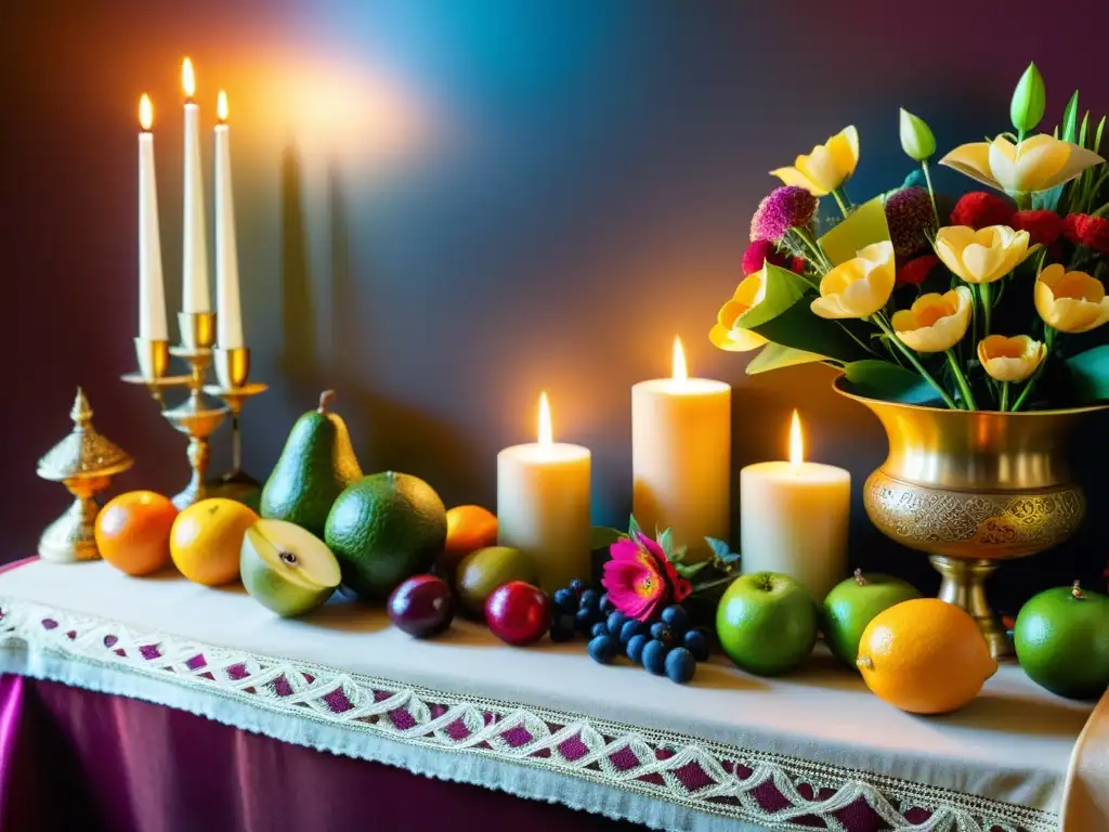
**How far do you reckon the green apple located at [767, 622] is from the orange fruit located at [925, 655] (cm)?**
10.2

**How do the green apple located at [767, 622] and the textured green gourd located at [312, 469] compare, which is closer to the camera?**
green apple

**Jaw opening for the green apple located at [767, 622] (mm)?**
63

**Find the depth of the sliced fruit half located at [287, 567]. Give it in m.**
1.069

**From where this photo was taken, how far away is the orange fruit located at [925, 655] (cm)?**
90.0

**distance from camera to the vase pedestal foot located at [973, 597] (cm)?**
99.5

